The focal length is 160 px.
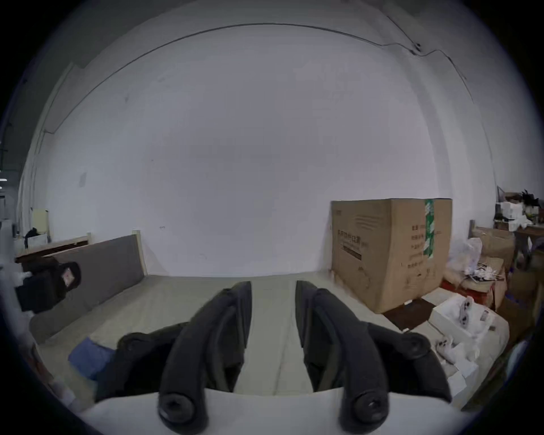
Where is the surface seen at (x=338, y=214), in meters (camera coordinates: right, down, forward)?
(0.427, -0.022, 0.981)

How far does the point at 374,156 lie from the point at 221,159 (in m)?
1.148

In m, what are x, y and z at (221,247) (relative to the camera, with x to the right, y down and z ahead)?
(-0.347, 0.209, 1.067)

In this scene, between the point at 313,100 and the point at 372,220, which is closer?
the point at 372,220

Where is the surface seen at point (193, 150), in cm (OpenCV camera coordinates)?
(-56.5, -48.2, 100.8)

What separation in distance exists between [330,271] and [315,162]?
0.769 metres

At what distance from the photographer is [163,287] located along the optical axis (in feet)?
2.806

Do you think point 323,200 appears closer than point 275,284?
No

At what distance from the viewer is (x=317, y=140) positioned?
1023 millimetres

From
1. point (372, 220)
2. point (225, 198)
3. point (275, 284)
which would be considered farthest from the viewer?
point (225, 198)

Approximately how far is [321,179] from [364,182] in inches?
14.02

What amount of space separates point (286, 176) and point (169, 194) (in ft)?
2.814

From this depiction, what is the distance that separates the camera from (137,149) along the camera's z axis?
0.983m

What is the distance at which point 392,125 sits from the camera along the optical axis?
1.012m

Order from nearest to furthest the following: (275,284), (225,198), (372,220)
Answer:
(372,220)
(275,284)
(225,198)

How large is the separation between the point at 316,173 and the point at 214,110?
895mm

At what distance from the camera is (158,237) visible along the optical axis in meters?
1.044

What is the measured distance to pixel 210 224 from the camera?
3.454 ft

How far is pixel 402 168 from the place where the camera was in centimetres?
105.5

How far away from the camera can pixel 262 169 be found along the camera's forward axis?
1035 mm

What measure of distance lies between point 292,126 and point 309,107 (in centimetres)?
22.4

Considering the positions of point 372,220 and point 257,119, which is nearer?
point 372,220

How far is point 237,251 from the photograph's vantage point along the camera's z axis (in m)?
1.073
